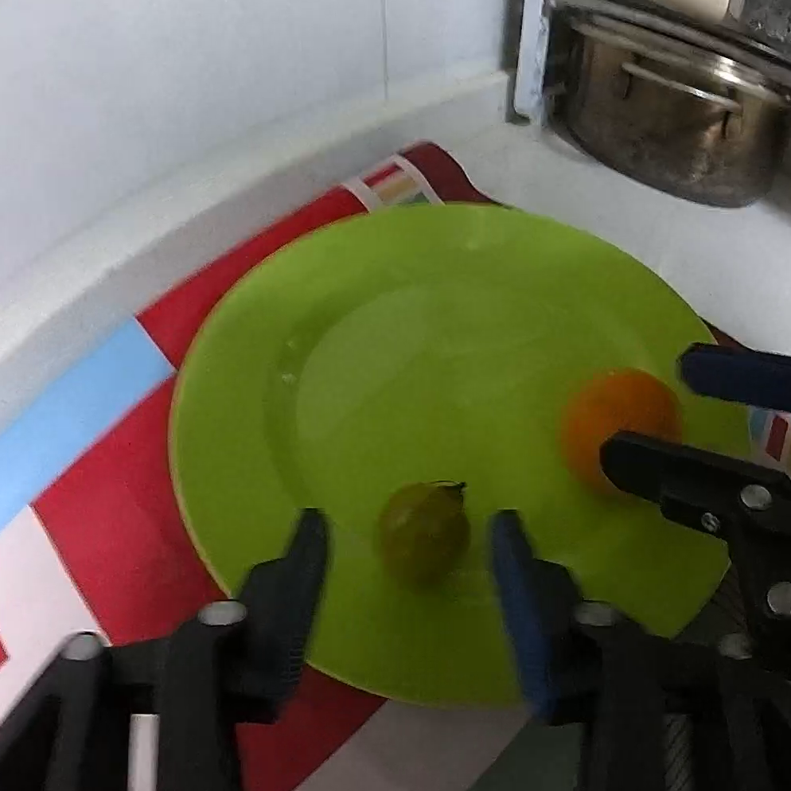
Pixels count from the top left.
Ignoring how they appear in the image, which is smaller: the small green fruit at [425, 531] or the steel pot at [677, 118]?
The small green fruit.
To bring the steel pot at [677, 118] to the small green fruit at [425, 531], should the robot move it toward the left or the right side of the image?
Left.
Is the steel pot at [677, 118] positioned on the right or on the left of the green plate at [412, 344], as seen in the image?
Right.
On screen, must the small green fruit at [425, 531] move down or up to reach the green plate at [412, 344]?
Up.
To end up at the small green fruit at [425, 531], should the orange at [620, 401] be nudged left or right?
Left.
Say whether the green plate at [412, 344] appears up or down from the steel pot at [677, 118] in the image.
Down.
